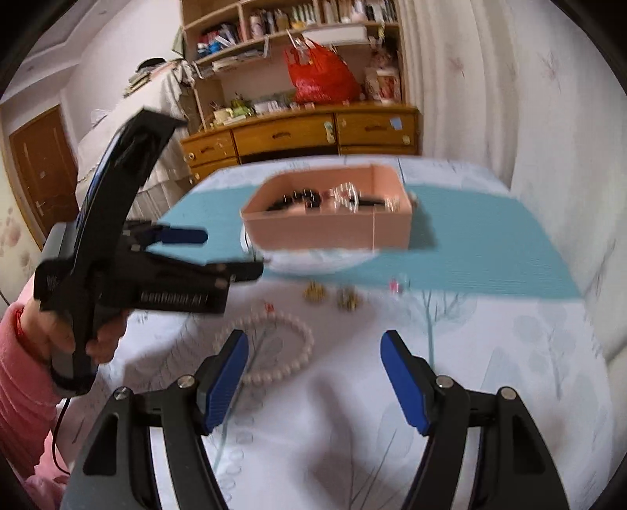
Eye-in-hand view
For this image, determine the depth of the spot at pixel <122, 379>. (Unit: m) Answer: 0.156m
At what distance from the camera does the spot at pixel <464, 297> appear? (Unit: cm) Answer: 17.8cm
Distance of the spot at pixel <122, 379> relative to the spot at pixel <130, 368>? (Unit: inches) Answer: 0.6in
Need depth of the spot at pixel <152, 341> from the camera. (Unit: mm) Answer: 189mm
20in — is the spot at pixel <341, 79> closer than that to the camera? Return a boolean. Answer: False
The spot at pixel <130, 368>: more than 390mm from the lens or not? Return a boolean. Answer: False
